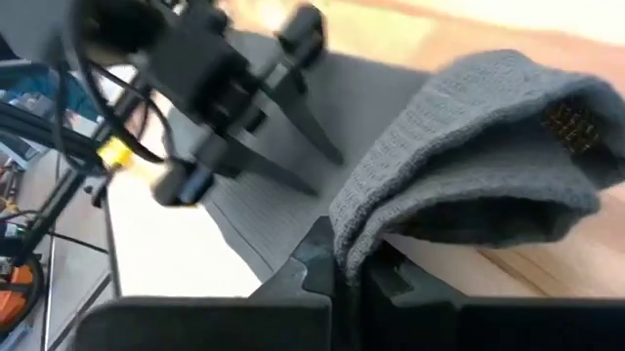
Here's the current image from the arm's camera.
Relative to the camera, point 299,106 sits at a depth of 23.7 centimeters.
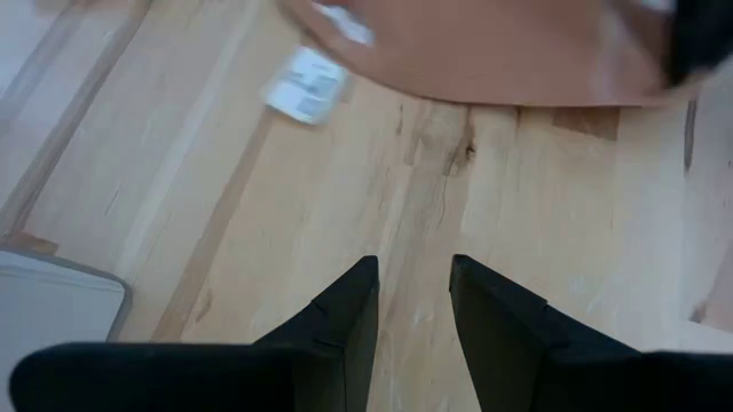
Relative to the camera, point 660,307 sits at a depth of 21.0 centimeters.
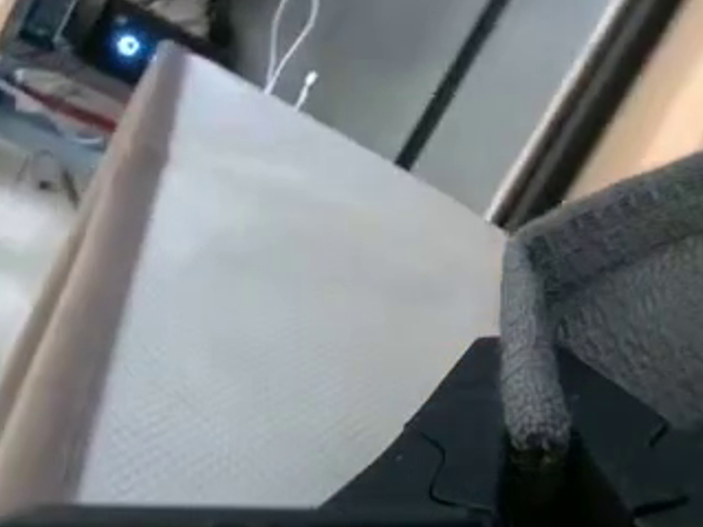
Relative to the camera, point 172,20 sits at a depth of 291.8 centimeters.
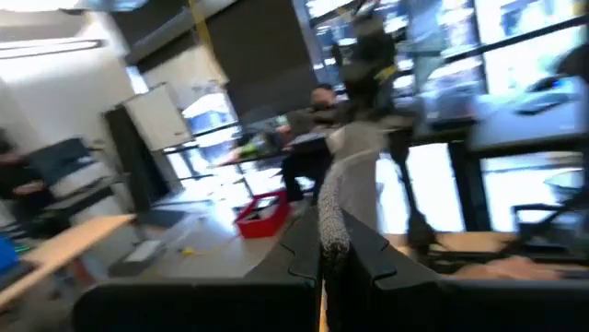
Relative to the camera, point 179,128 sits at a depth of 372.4 centimeters.
